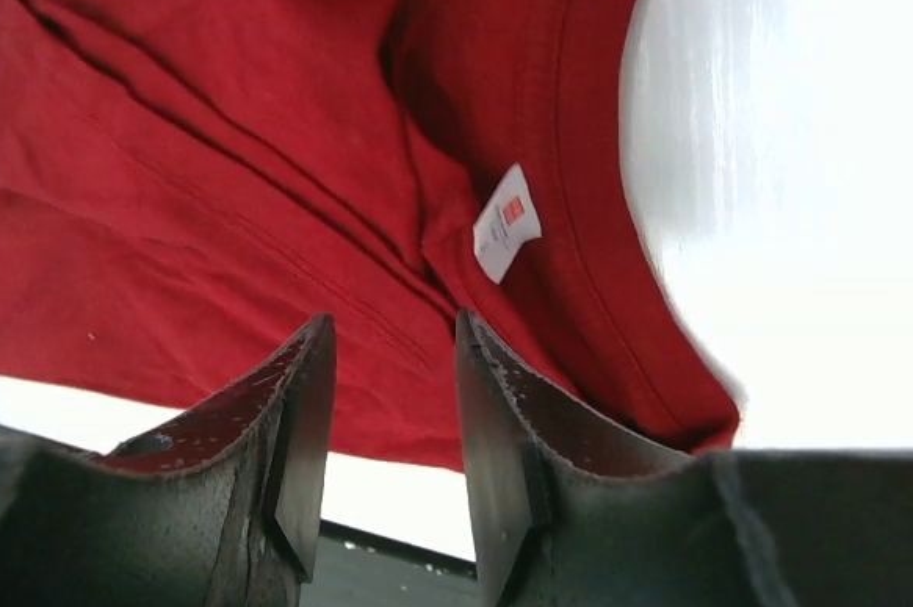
The red cloth at pixel (169, 161): move left or right to align with the gripper?
right
gripper too close to the small white neck label at pixel (508, 224). which way should it move sideways, left or right?
left
Would the fingertips end up beyond the small white neck label at pixel (508, 224) if the gripper moved forward exactly 0.02 metres? Yes or no?
No
